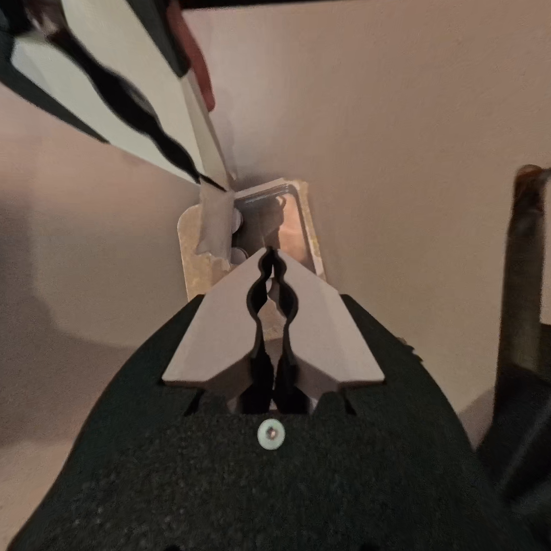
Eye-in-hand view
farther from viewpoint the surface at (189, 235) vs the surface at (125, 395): surface at (189, 235)
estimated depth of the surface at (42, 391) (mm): 224
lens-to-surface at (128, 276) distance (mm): 223
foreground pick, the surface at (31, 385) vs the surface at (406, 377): surface at (406, 377)
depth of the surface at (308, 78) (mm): 214
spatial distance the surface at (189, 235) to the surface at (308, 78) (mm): 182
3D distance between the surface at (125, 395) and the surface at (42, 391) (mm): 260
